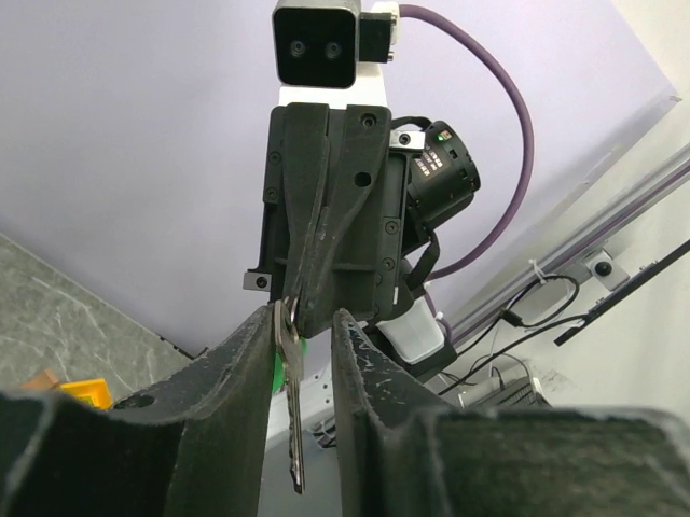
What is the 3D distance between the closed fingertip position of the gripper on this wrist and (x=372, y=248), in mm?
82

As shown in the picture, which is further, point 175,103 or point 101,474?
point 175,103

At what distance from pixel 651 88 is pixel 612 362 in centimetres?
61.6

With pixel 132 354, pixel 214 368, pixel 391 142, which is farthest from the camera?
pixel 132 354

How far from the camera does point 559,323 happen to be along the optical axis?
622 mm

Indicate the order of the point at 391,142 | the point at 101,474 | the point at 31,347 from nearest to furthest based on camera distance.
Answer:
the point at 101,474
the point at 391,142
the point at 31,347

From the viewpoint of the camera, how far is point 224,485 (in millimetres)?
68

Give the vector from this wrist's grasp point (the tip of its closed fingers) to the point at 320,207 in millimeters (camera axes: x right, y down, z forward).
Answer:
(3, -41, 53)

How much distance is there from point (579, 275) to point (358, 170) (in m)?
0.631

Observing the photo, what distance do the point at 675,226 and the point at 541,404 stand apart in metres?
0.421

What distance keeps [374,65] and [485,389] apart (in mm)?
639

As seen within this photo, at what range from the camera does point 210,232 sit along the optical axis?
78.3 centimetres

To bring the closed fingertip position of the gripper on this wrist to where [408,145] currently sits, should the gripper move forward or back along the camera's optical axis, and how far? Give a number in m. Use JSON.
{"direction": "forward", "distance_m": 0.099}

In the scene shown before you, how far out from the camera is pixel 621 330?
1025 mm

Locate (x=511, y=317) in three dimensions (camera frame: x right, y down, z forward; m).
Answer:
(0.233, 0.083, 0.664)

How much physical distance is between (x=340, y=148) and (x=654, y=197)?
25.58 inches

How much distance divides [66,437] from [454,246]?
828mm

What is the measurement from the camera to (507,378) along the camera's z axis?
0.861 meters

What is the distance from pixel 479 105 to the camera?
2.354 feet

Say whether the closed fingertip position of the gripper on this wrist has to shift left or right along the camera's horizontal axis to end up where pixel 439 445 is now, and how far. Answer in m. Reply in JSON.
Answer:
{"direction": "right", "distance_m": 0.020}

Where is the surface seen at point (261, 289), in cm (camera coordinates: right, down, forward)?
(-4.3, 1.6, 24.0)

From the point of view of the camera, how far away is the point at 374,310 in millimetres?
223

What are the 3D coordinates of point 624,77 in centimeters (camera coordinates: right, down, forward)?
(42.2, -27.5, 72.0)

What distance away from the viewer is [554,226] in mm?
825

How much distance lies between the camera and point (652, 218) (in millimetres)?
890

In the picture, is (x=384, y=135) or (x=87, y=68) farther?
(x=87, y=68)

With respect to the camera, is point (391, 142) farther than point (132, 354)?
No
